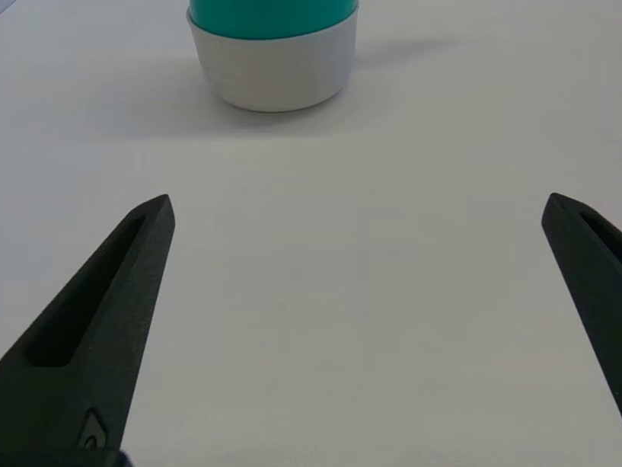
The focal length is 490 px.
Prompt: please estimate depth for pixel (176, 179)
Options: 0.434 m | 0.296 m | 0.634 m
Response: 0.296 m

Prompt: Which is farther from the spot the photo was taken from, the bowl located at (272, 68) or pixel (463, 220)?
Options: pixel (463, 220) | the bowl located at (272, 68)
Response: the bowl located at (272, 68)

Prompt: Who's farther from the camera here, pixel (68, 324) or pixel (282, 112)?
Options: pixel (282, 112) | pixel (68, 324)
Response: pixel (282, 112)

